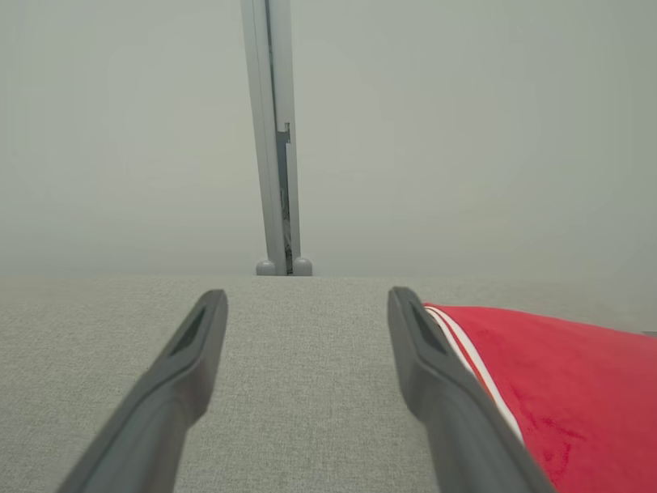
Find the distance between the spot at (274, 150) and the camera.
Approximately 69.9 cm.

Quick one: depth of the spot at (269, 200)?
Approximately 73.3 cm.

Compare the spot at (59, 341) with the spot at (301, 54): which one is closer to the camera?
The spot at (59, 341).

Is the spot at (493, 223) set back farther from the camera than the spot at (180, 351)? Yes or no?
Yes.

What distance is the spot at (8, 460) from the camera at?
Approximately 24.0 cm.

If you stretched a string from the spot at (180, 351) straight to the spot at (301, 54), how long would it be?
Approximately 64.3 cm.

